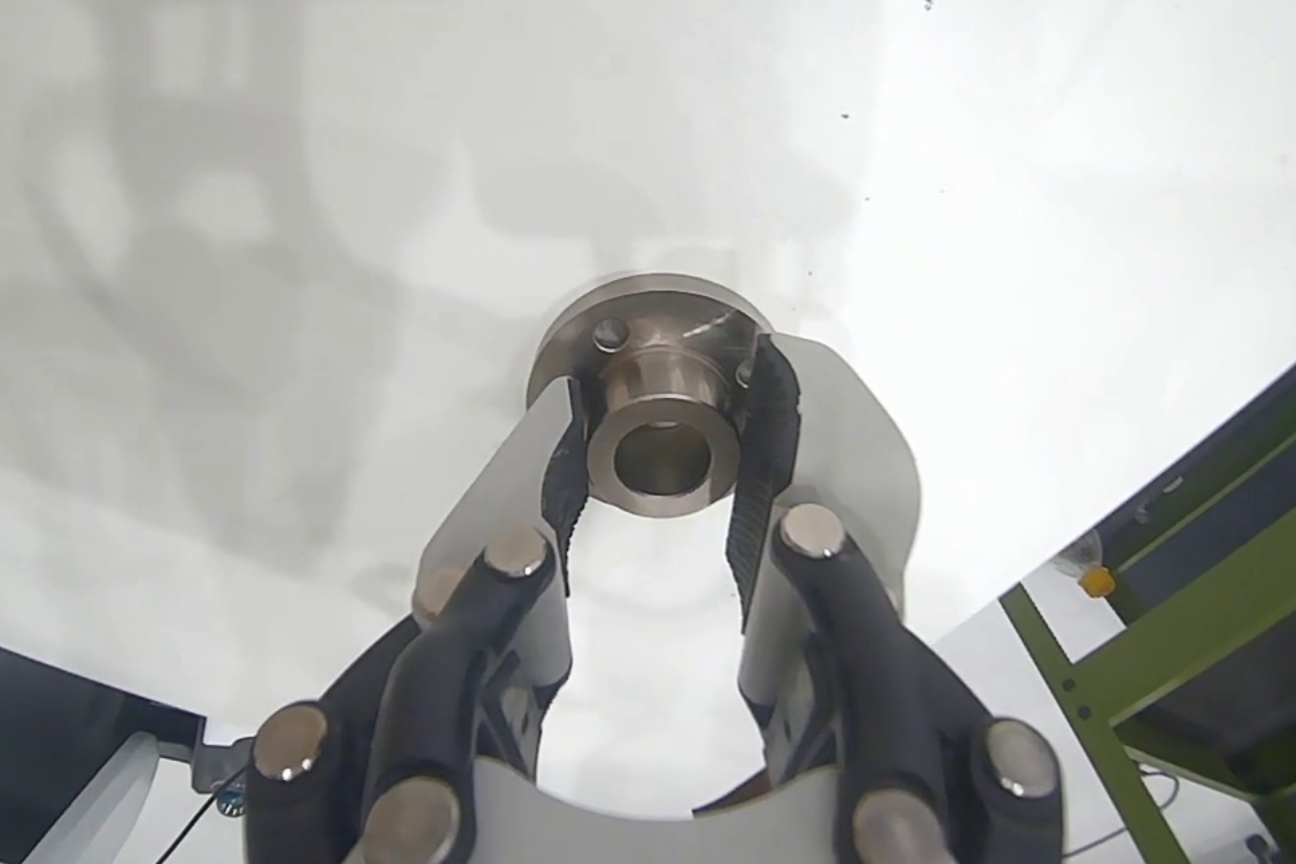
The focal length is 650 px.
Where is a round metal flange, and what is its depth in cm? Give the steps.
Location: (657, 351)
Edge pixels: (615, 505), (668, 274)
Size in the image = sqrt((668 - 615)^2 + (505 - 274)^2) = 237 px
Actual size: about 4.5 cm
Distance from the camera = focal length * actual size / size in the image = 650 * 4.5 / 237 = 12.3 cm
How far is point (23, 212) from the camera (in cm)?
11.1
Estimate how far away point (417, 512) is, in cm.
15.4
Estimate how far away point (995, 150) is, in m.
0.110
